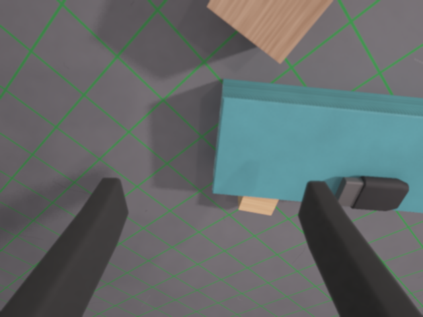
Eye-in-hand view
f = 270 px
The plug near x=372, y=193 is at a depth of 16.3 cm.
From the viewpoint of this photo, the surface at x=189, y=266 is 28.6 cm away.
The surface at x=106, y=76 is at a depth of 16.9 cm.
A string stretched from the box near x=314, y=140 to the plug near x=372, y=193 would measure 5.0 cm.
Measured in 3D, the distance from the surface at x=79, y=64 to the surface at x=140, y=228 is 15.2 cm.
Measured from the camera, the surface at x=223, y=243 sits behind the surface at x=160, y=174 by 4.8 cm.
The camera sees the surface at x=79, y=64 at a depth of 16.5 cm.
